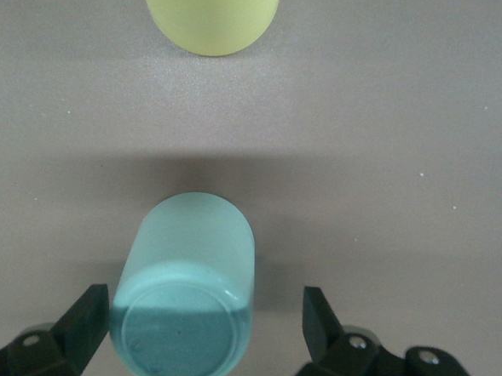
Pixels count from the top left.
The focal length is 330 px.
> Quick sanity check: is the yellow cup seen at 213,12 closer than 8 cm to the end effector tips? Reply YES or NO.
NO
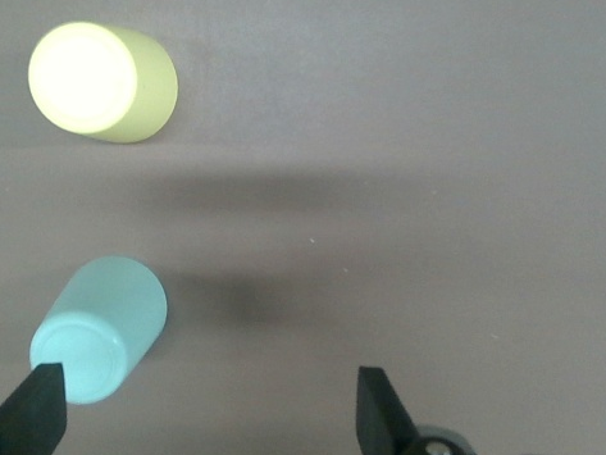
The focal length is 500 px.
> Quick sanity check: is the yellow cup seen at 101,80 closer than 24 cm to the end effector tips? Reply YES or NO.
YES
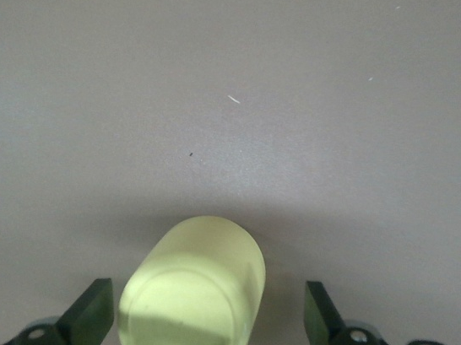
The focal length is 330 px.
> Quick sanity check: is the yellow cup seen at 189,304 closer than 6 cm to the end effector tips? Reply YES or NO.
YES
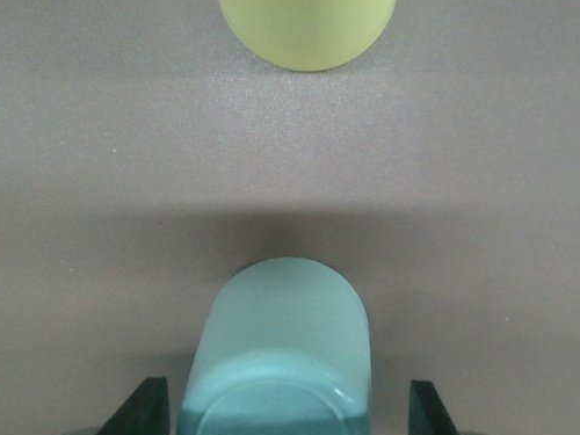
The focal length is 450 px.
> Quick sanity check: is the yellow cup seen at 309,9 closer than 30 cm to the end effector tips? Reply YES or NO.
YES
